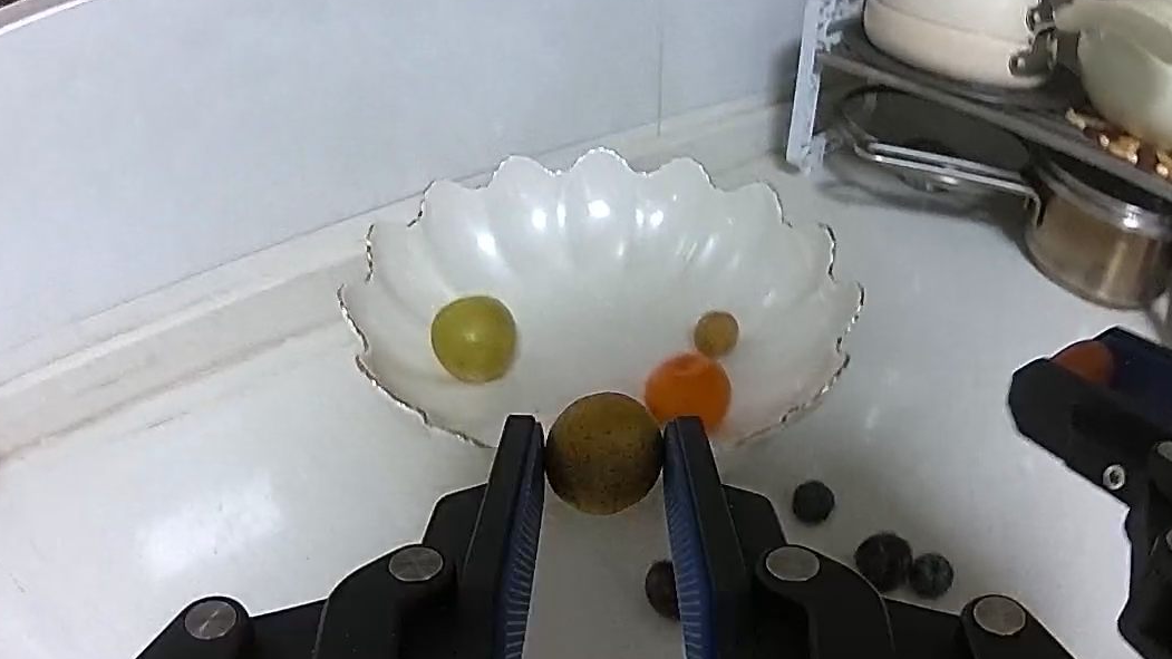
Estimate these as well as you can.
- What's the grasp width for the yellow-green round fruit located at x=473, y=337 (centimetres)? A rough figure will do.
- Maybe 5 centimetres.
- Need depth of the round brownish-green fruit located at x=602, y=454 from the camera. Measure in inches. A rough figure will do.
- Around 5 inches.
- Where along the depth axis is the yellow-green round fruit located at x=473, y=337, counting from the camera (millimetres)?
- Roughly 366 millimetres from the viewpoint.
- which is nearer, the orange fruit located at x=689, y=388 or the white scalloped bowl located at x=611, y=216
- The orange fruit is closest.
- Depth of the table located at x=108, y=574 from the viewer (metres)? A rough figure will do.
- 0.26 metres.
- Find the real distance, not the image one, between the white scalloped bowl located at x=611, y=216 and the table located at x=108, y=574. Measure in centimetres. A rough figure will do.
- Roughly 40 centimetres.
